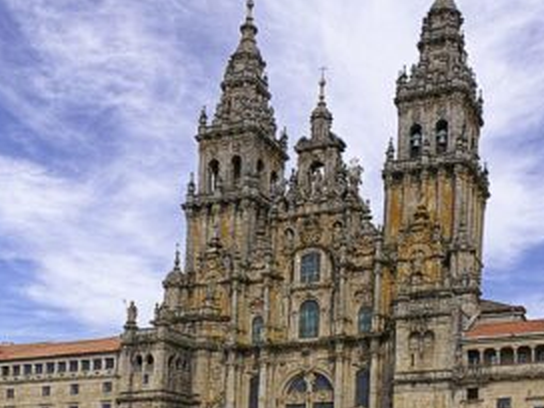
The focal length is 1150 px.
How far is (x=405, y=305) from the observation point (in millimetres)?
73699

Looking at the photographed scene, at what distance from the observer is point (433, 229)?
77.5m

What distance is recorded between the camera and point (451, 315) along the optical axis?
71.6 m

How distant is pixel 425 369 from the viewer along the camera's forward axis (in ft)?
236

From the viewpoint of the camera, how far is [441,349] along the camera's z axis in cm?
7161

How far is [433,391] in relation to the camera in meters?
70.7

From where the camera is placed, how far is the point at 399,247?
7964cm

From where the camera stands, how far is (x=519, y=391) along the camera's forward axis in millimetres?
67194
